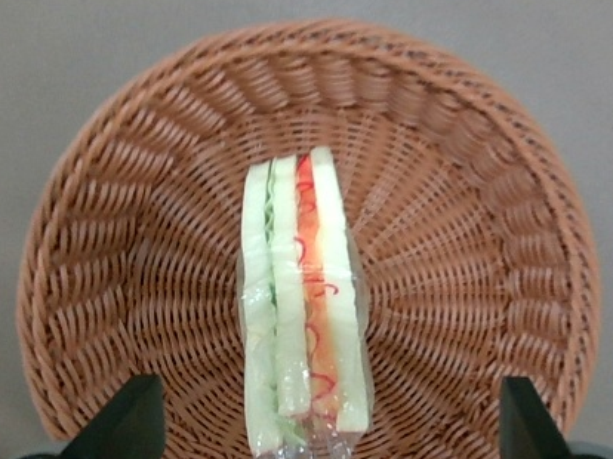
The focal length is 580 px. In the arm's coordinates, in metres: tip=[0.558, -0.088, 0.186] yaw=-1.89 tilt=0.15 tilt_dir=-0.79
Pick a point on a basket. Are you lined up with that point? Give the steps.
Basket: pixel (123, 224)
Going straight down, the gripper lands at: (335, 330)
Gap right in the image ~ -0.116 m
Gap up in the image ~ 0.038 m
Image right, in the arm's axes = (cos(yaw), sin(yaw)) = (cos(-1.89), sin(-1.89)) = (-0.314, -0.949)
Image up, in the arm's axes = (-sin(yaw), cos(yaw)) = (0.949, -0.314)
Move = gap right * image right + gap up * image up = -0.116 * (-0.314, -0.949) + 0.038 * (0.949, -0.314) = (0.072, 0.098) m
New position = tip + move = (0.558, -0.088) + (0.072, 0.098) = (0.630, 0.010) m
Distance to move = sqrt(0.072**2 + 0.098**2) = 0.122 m
Lined up (within 0.02 m)? 0.122 >= 0.02, so no
